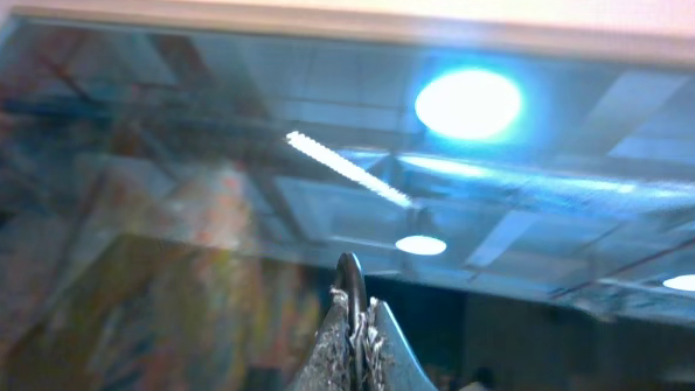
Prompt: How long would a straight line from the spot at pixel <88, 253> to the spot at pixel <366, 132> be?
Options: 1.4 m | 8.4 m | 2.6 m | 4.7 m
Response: 1.4 m

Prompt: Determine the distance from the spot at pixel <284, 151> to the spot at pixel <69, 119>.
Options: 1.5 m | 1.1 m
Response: 1.1 m

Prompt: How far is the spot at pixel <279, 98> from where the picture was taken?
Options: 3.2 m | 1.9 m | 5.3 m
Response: 1.9 m

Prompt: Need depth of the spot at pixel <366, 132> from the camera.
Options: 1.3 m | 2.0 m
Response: 2.0 m

